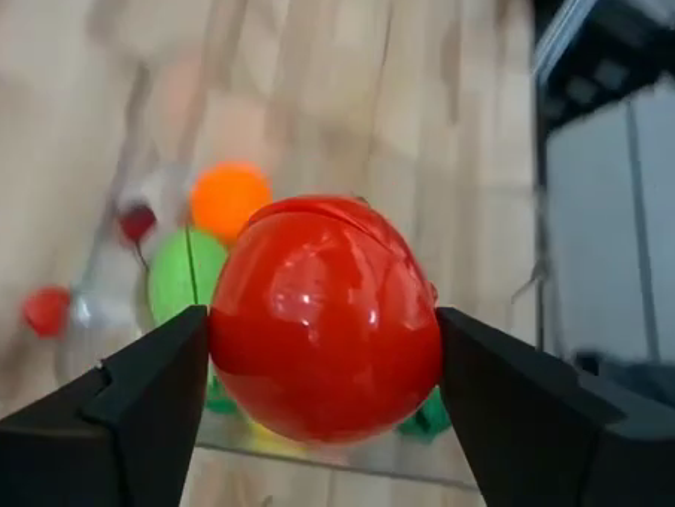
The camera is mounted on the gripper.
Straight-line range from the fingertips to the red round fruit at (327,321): 0.015 meters.
